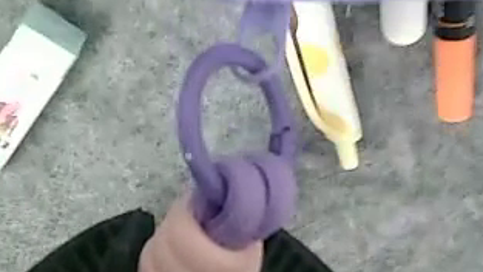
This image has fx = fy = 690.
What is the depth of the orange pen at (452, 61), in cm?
17.3
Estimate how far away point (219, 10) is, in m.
0.190
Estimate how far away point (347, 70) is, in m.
0.199
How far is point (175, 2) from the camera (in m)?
0.188
